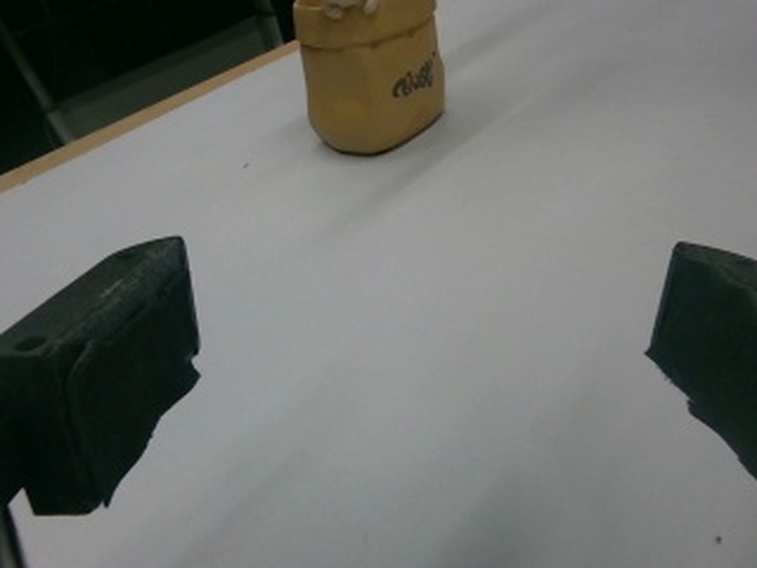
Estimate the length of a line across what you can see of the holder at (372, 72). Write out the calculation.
Real size ≈ 7.8 cm
Opposite edges: (306, 78), (443, 78)
Apparent size = 443 − 306 = 137 px
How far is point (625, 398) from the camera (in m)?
0.155
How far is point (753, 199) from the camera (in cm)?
21.1
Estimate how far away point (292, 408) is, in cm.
17.4
